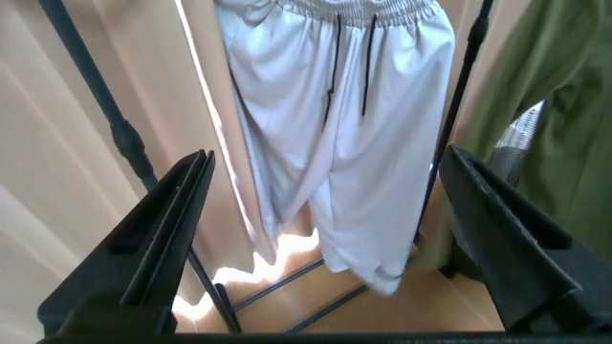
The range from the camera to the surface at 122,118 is 42.5 centimetres.
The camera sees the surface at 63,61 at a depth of 46.8 centimetres.
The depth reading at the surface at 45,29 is 43.4 centimetres.
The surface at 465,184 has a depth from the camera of 12.4 centimetres.
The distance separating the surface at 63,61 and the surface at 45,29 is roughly 4.8 centimetres.
